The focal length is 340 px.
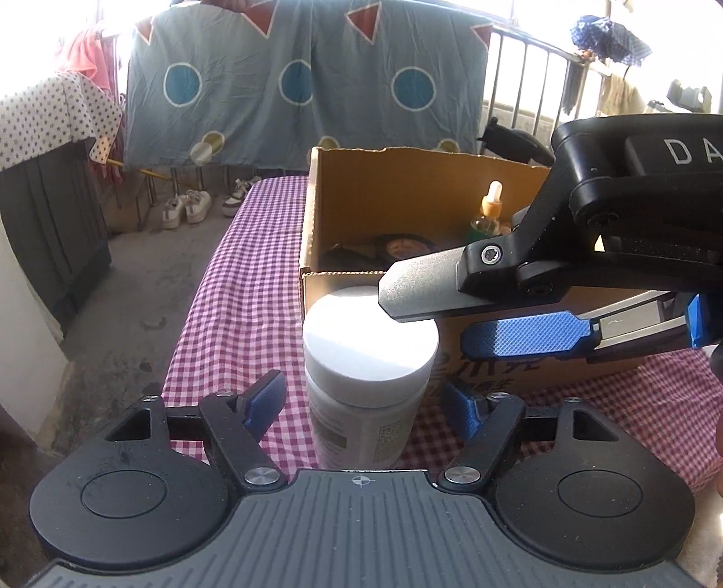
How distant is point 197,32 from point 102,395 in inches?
55.06

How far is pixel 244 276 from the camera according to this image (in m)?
0.306

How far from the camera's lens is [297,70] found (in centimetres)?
116.1

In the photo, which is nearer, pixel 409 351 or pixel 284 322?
pixel 409 351

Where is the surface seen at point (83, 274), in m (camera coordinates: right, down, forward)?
(-0.915, -0.076, 0.834)

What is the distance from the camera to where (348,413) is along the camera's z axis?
0.362ft

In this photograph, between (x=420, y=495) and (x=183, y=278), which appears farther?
(x=183, y=278)

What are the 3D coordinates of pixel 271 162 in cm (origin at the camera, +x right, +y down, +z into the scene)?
(-40.8, -60.8, 140.5)

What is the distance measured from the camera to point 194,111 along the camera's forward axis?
1.190 meters

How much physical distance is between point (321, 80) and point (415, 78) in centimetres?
40.7

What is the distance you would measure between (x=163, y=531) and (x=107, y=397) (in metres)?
0.862

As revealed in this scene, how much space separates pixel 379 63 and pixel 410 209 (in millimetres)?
1231

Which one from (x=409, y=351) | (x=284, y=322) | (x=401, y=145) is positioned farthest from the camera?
(x=401, y=145)

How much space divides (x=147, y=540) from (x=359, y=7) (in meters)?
1.570

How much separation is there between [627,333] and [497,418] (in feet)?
0.206

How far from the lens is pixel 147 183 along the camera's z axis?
1.354 meters

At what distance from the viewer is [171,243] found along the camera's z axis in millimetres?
1188

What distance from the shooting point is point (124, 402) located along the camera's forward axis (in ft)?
2.079

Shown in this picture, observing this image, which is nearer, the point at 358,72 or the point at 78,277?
the point at 78,277

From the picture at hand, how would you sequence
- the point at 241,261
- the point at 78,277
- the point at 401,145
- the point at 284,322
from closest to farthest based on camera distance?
1. the point at 284,322
2. the point at 241,261
3. the point at 78,277
4. the point at 401,145

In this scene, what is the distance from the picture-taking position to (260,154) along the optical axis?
1375 millimetres

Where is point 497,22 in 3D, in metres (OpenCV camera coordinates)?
(0.618, -1.257, 1.075)

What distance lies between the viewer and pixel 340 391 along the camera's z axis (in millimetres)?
105
